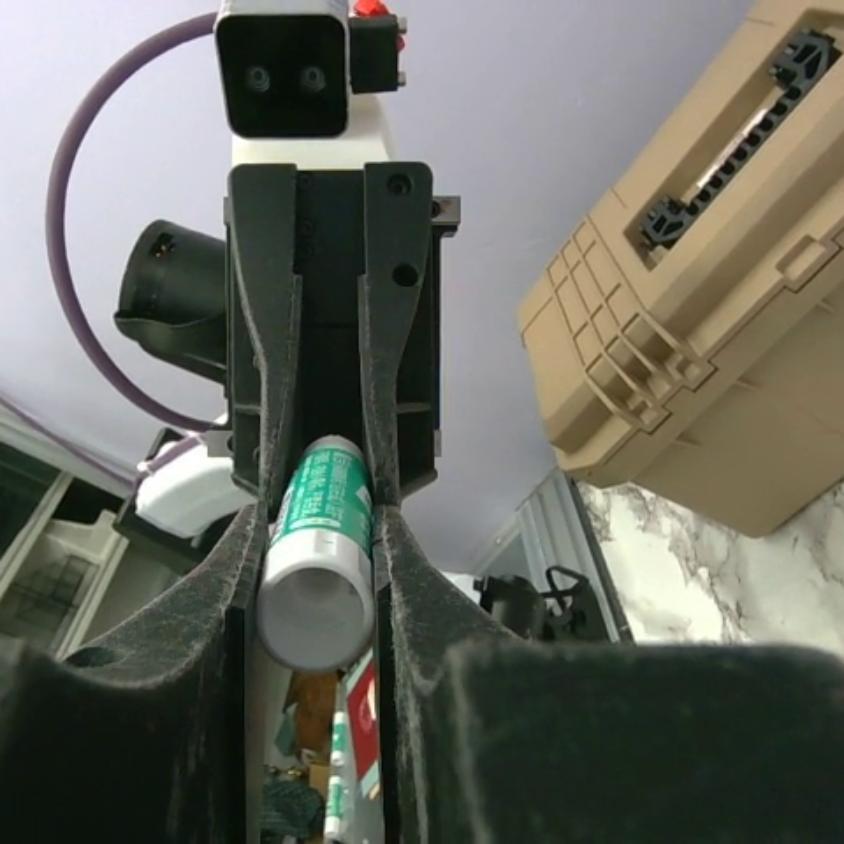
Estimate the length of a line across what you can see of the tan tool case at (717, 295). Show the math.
Actual size ≈ 34.0 cm
Endpoints: (717, 58), (717, 519)
Apparent size = 519 - 58 = 461 px
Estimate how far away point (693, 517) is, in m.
0.626
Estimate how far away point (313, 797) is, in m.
2.036
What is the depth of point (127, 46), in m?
0.642
